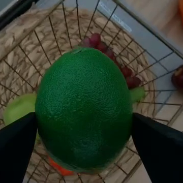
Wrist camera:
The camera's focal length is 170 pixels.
> To point the jaws dead-on at the lime near (84, 107), how much should they move horizontally and vertically in the gripper's own frame?
Left by 0.3 centimetres, up by 1.8 centimetres
> Estimate depth: the lime near (84, 107).
8.7 centimetres
